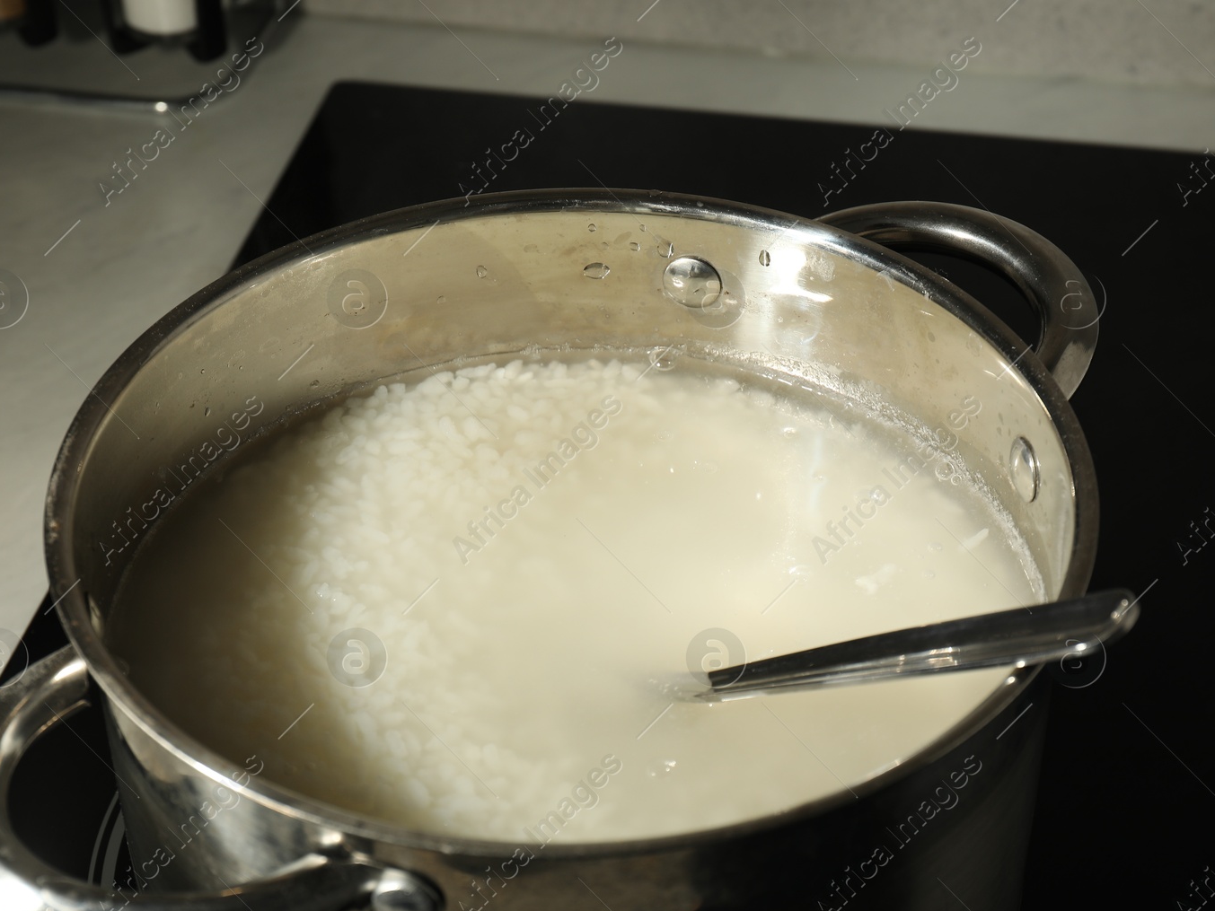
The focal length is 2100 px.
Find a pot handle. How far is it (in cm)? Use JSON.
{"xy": [1004, 258], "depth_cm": 54.5}
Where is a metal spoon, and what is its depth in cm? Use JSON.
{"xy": [937, 649], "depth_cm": 46.1}
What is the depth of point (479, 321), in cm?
63.0
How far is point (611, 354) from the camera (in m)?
0.646
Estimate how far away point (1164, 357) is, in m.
0.706
